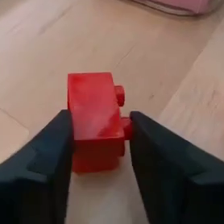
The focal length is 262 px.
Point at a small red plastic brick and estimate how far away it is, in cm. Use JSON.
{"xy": [93, 118], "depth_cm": 10.1}
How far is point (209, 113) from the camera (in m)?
0.132
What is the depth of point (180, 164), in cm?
6.4
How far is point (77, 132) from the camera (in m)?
0.097
